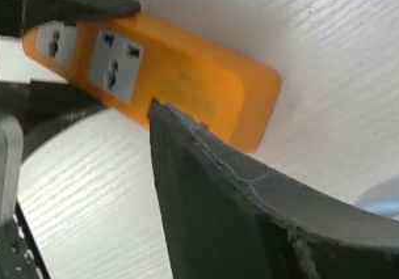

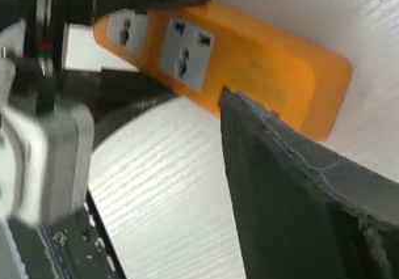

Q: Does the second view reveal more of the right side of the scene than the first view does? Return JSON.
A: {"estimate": "no"}
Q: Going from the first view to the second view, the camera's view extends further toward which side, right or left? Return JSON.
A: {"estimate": "left"}
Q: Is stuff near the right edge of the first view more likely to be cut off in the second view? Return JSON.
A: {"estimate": "yes"}
